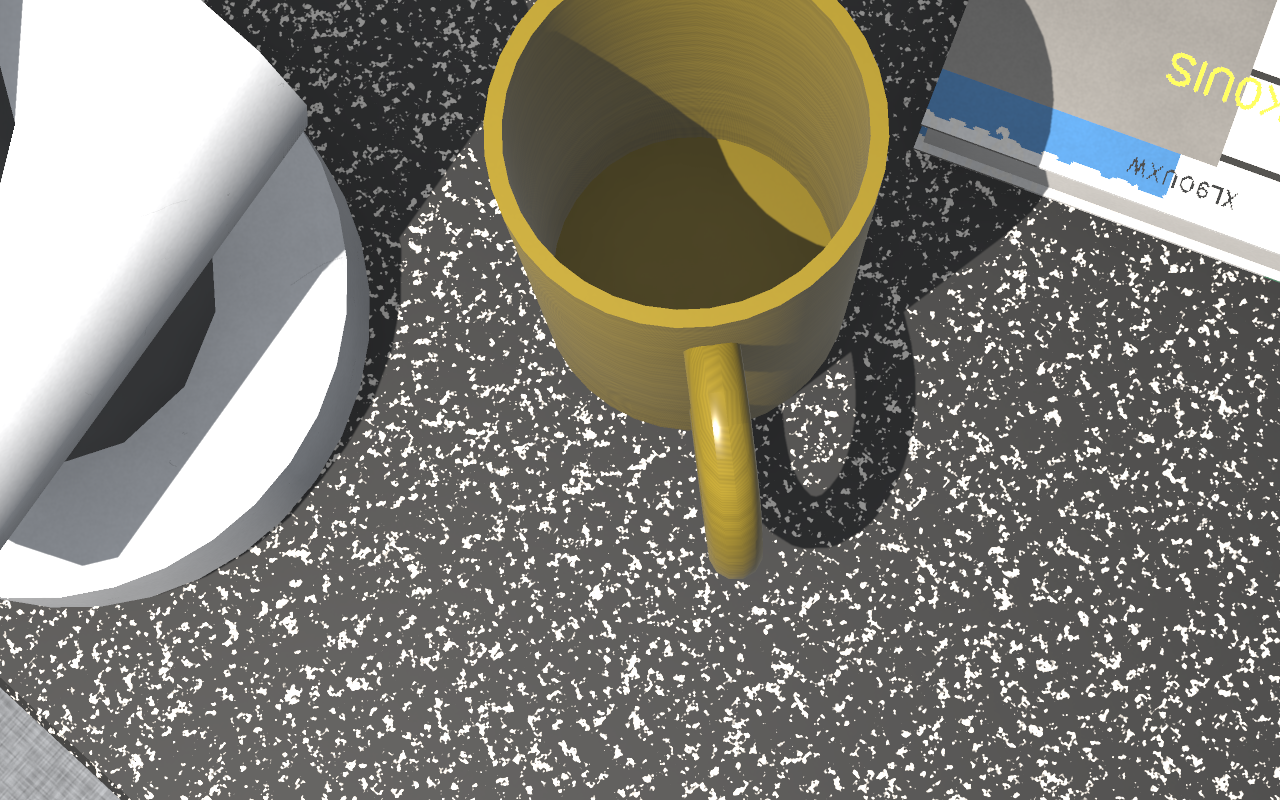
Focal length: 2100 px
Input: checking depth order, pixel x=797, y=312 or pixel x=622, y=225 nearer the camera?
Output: Pixel x=797, y=312.
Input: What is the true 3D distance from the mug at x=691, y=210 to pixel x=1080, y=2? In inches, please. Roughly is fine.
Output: 4 inches.
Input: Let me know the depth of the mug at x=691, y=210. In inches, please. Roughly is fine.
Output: 18 inches.
